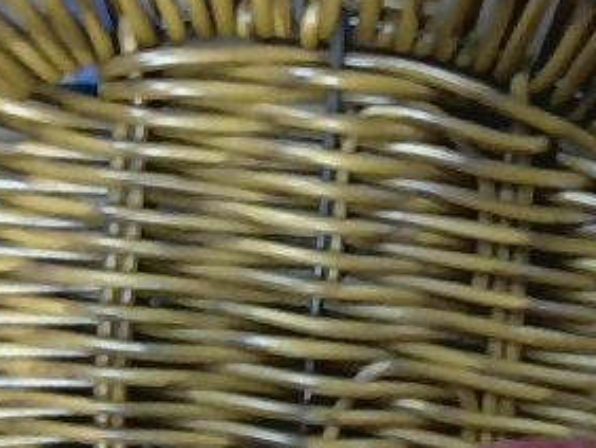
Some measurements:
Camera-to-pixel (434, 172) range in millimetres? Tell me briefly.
From the lens, pixel (434, 172) is about 157 mm away.
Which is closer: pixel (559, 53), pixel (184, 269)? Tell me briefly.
Depth-wise, of pixel (559, 53) and pixel (184, 269), the nearer is pixel (559, 53).
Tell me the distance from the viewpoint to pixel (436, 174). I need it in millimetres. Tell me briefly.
The distance between the lens and pixel (436, 174) is 157 mm.
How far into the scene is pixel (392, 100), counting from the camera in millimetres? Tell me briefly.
Seen from the camera, pixel (392, 100) lies at a depth of 156 mm.
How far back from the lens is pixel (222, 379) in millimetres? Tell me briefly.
From the lens, pixel (222, 379) is about 169 mm away.
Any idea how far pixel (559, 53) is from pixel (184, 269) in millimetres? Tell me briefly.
The actual distance between pixel (559, 53) and pixel (184, 269) is close to 69 mm.
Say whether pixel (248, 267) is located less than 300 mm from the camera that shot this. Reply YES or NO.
YES
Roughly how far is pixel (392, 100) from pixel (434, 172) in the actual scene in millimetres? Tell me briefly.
The direct distance between pixel (392, 100) and pixel (434, 172) works out to 13 mm.
